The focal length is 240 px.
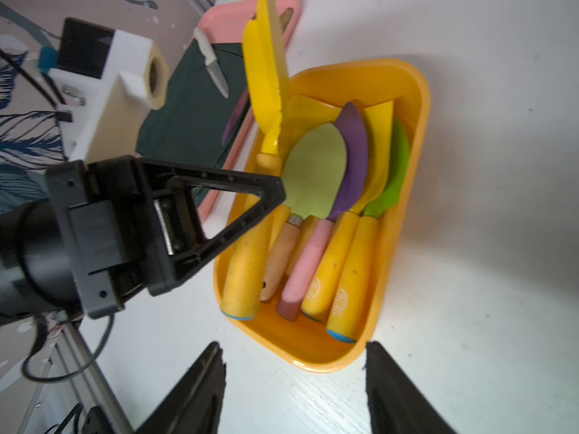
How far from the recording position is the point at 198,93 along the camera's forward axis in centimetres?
43.9

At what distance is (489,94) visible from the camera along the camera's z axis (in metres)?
0.22

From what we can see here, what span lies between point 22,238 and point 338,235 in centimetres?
20.9

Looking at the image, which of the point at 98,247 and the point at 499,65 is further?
the point at 499,65

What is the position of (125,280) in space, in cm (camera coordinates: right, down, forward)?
(-7.7, 2.8, 11.4)

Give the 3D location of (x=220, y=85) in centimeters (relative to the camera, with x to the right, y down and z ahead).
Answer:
(-11.6, -20.6, 40.9)

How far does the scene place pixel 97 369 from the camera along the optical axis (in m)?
0.39

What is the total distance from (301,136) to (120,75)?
169mm

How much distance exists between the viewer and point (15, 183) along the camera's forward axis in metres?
0.38

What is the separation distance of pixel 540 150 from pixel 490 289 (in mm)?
110

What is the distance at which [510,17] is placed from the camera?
226 mm

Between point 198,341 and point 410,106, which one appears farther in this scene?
point 198,341

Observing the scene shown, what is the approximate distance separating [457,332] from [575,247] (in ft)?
0.31

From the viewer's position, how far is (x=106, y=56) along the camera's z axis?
13.9 centimetres

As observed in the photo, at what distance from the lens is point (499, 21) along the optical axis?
23.0 centimetres

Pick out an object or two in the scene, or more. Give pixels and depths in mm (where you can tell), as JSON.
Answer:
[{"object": "green spatula", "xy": [314, 172]}, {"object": "yellow-orange storage box", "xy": [318, 361], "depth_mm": 176}]

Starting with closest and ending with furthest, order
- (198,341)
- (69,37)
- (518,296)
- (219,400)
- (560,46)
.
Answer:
1. (219,400)
2. (69,37)
3. (518,296)
4. (560,46)
5. (198,341)

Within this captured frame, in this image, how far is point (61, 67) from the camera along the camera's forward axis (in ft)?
0.45
